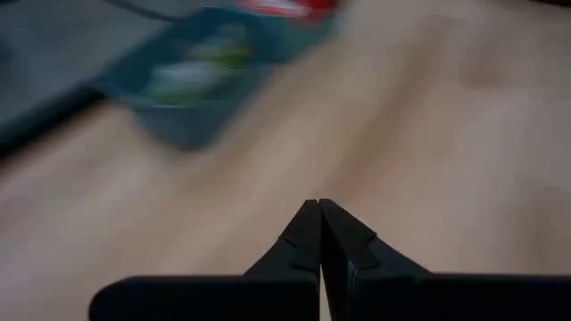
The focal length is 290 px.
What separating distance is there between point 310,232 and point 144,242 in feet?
0.56

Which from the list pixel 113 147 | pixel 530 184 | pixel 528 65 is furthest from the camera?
pixel 528 65

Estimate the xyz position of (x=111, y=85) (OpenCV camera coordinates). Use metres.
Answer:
(-0.144, -0.064, 0.233)

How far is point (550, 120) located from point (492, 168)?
103 mm

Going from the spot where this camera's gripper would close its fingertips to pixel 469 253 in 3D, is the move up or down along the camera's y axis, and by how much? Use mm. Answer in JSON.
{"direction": "down", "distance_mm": 43}

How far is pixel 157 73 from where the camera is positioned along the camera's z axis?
281mm

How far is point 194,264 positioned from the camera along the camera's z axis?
0.19 m

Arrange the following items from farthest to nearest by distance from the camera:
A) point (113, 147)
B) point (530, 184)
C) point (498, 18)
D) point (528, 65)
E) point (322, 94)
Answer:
point (498, 18) > point (528, 65) > point (322, 94) > point (113, 147) > point (530, 184)

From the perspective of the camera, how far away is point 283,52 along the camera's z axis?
0.34 m

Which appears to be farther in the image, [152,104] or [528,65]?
[528,65]

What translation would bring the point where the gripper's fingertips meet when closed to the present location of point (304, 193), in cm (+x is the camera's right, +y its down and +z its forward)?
(0.3, 0.4, 12.1)

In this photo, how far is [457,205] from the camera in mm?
222

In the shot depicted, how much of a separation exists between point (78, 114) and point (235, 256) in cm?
23.2

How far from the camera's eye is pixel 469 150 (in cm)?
25.8

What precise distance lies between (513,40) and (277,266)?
47.9 cm

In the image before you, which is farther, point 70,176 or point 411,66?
point 411,66

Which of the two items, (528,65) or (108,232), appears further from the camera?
(528,65)

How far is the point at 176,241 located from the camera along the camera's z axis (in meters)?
0.20

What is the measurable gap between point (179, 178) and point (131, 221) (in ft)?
0.16

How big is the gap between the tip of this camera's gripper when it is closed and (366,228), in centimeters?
3.2

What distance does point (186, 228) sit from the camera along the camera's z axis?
8.29 inches

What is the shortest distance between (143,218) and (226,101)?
126 mm

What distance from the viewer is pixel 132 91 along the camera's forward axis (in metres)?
0.26

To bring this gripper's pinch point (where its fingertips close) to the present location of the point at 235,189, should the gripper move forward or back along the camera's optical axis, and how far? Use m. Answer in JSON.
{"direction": "forward", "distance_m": 0.124}

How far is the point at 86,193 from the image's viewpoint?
0.758ft

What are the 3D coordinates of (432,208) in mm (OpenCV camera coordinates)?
(111, 34, 220)

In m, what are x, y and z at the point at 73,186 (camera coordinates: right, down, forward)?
(-0.176, 0.019, 0.236)
